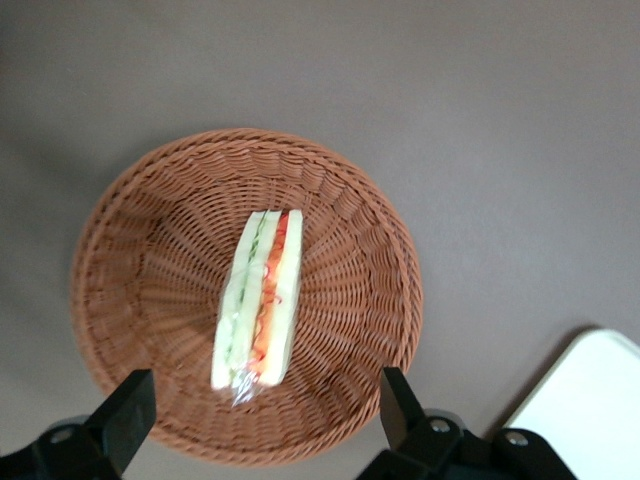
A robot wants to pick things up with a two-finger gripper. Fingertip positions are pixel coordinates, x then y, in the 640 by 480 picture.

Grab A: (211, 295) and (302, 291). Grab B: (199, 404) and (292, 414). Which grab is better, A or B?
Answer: A

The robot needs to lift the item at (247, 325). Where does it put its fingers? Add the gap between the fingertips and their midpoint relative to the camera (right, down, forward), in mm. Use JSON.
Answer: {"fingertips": [[202, 293], [313, 305]], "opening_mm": 83, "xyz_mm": [-48, 40, 288]}

